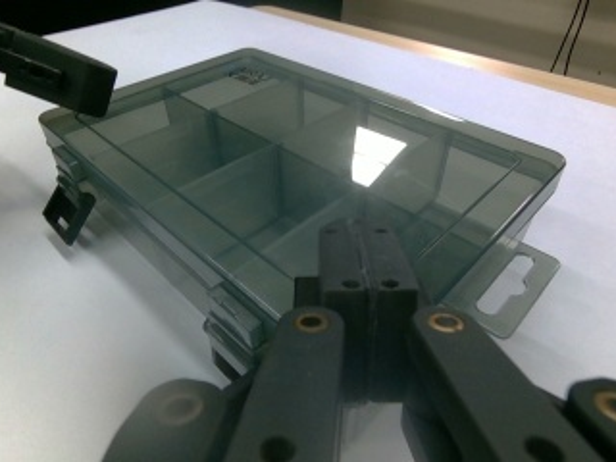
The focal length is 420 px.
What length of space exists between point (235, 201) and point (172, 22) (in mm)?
400

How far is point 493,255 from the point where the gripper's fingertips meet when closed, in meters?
0.053

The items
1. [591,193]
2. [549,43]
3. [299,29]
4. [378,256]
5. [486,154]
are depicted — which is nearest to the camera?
[378,256]

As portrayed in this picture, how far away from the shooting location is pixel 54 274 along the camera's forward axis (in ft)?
0.594

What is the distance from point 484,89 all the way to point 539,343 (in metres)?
0.237

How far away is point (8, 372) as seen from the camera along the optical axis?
146mm

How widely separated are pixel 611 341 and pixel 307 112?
7.31 inches

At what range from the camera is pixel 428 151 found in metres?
0.181

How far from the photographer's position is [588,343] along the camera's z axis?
0.150 m

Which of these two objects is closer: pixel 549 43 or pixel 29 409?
pixel 29 409

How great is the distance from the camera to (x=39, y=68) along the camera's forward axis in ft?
0.576

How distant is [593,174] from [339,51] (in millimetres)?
252

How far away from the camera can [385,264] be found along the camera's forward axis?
0.083 meters

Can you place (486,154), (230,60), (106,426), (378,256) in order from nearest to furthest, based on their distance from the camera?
(378,256) → (106,426) → (486,154) → (230,60)

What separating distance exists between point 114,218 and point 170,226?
0.059m

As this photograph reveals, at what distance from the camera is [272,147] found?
0.586 feet

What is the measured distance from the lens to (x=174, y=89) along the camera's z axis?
23.7cm

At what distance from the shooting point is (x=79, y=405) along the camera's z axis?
0.136m

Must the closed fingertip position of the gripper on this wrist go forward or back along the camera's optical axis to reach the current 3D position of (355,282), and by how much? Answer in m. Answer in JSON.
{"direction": "back", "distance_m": 0.033}

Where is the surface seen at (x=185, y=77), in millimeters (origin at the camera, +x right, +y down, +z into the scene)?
(-70, -88, 240)

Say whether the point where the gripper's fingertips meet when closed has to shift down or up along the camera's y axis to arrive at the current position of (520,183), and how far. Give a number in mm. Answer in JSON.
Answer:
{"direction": "up", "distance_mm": 25}

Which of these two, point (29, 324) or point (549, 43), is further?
point (549, 43)

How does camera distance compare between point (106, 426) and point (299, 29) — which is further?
point (299, 29)

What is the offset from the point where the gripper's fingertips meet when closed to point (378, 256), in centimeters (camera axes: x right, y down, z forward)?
(0.4, -0.1, -2.6)

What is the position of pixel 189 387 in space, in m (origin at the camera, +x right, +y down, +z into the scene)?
(-0.016, 0.021, 0.057)

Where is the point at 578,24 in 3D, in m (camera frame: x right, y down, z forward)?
(0.772, -0.591, 1.169)

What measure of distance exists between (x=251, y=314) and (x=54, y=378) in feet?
0.286
